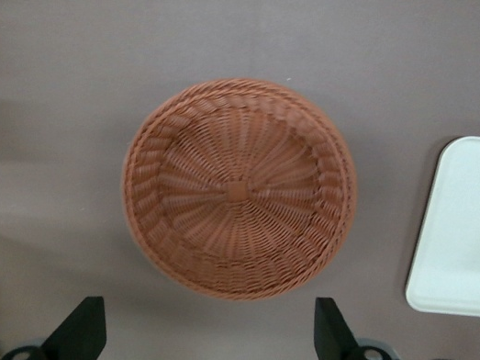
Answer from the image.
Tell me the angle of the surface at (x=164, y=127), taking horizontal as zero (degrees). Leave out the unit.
59
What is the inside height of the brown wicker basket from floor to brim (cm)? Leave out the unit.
4.7
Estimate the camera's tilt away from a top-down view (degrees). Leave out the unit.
16
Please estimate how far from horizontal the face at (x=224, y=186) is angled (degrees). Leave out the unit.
1
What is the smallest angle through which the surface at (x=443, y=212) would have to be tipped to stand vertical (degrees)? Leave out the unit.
90
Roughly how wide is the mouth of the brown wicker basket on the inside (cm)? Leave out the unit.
27.5
